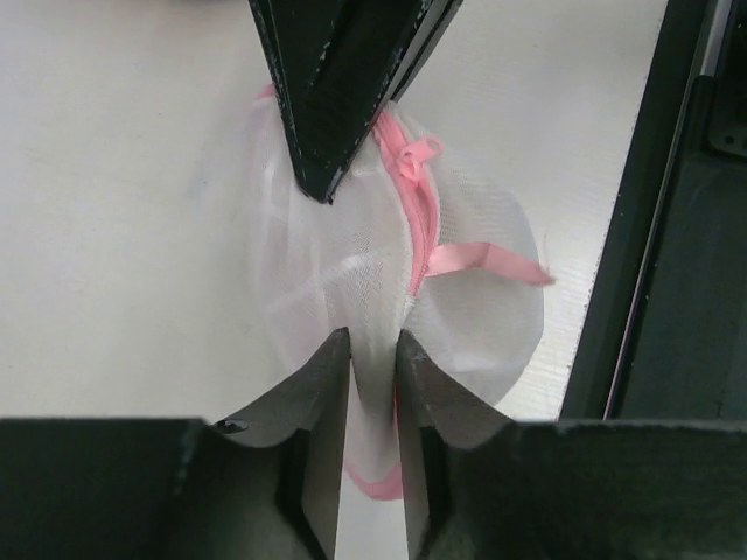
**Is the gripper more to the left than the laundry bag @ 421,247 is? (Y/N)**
Y

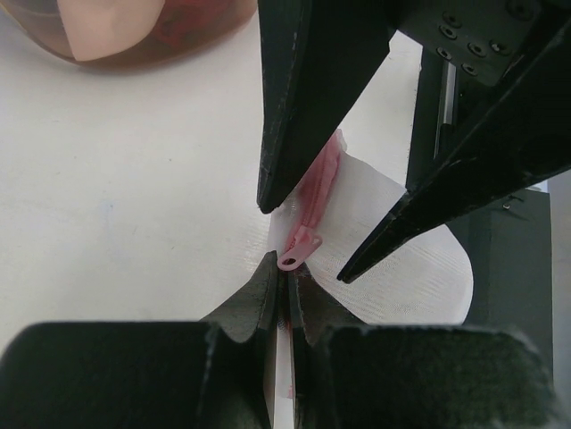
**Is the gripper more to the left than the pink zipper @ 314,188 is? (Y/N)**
Y

